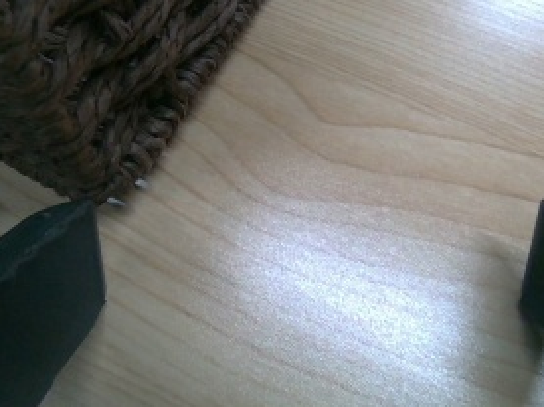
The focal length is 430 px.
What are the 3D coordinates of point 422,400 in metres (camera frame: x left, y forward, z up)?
(-0.030, 0.087, -0.039)

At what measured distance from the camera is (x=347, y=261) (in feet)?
0.324

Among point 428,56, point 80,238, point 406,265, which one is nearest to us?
point 80,238

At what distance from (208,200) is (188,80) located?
1.21 inches

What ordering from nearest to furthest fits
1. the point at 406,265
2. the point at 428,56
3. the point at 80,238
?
the point at 80,238, the point at 406,265, the point at 428,56

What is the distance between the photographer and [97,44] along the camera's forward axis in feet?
0.248

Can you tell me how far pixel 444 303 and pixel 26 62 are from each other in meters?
0.092

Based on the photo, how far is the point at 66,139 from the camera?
79 millimetres

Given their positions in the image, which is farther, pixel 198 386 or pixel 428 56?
pixel 428 56

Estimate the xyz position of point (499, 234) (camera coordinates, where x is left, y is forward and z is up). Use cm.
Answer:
(-5.4, 10.1, -0.7)

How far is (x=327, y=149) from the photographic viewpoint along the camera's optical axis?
111 mm

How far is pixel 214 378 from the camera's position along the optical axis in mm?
89

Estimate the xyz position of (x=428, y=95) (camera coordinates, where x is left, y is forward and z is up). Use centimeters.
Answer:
(-4.4, 11.8, 3.0)

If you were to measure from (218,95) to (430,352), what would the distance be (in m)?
0.083

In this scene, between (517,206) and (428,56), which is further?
(428,56)

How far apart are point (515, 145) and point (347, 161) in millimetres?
45

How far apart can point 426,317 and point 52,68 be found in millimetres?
87

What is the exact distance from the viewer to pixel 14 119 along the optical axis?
76 mm

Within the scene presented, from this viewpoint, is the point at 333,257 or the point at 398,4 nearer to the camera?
the point at 333,257

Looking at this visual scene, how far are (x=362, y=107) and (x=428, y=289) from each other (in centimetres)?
5.1

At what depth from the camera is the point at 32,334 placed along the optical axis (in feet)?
0.209

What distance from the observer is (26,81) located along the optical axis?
0.218 ft

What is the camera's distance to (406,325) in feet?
0.304
